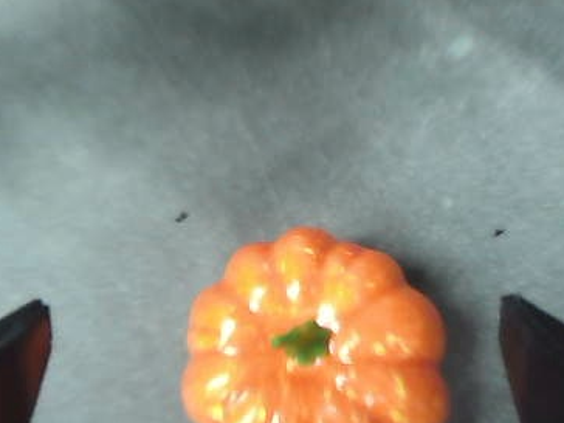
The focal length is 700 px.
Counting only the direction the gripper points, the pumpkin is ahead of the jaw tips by 0.063 m.
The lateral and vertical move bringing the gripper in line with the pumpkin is 0.011 m to the right and 0.058 m down.
